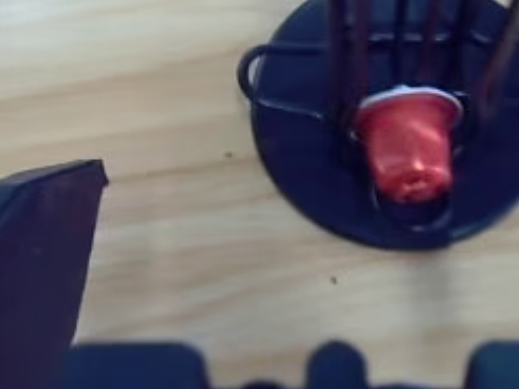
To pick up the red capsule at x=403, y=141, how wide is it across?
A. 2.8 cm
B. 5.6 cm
A
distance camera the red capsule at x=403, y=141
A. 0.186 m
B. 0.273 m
A
